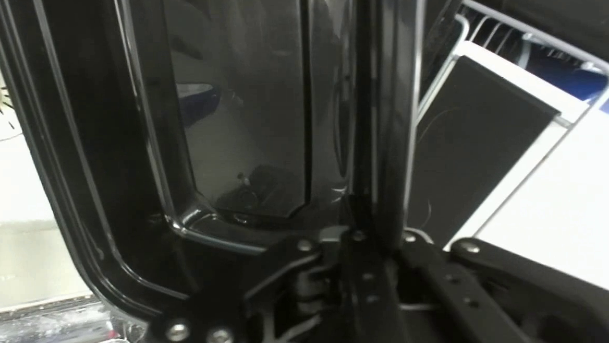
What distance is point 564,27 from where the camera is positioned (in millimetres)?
245

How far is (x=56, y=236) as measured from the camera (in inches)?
16.85

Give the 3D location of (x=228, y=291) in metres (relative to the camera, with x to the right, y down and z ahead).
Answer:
(-0.020, 0.031, 0.097)

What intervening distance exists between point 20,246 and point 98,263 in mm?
302

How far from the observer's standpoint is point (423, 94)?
310 millimetres

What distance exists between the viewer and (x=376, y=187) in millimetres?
123

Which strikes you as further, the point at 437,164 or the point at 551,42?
the point at 437,164

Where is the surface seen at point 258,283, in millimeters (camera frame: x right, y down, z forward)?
(-12, 30, 101)

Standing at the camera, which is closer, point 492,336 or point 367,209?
point 492,336

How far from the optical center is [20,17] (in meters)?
0.14

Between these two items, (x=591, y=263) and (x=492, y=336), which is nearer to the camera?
(x=492, y=336)

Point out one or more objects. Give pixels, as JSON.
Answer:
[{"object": "box", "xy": [242, 120]}]

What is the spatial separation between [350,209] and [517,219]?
7.09 inches

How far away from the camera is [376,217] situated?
0.414 feet

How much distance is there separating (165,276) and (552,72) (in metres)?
0.27

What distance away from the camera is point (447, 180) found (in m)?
0.30

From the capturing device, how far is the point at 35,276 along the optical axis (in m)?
0.40
